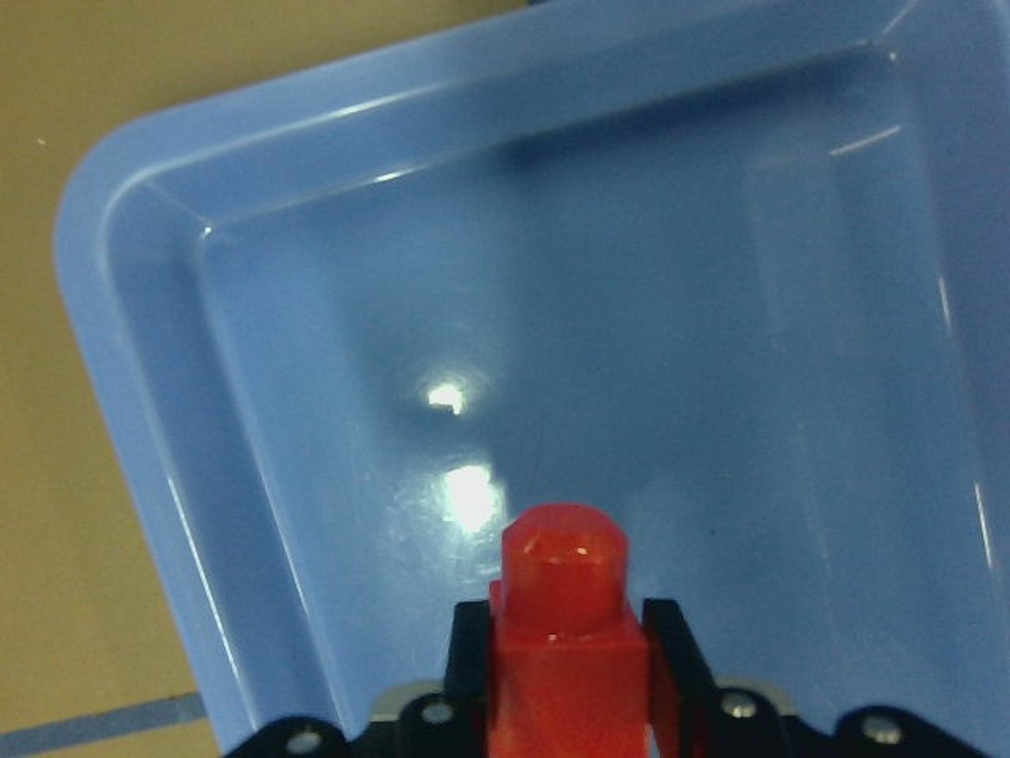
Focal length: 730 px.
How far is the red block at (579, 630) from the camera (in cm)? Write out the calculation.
Real size ≈ 2.9 cm
Edges: (494, 630), (643, 630)
Apparent size = 643 - 494 = 149 px
Depth = focal length × real size / apparent size = 730 × 2.9 / 149 = 14.2 cm
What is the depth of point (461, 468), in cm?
22.5
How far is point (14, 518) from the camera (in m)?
0.229
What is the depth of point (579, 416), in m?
0.223
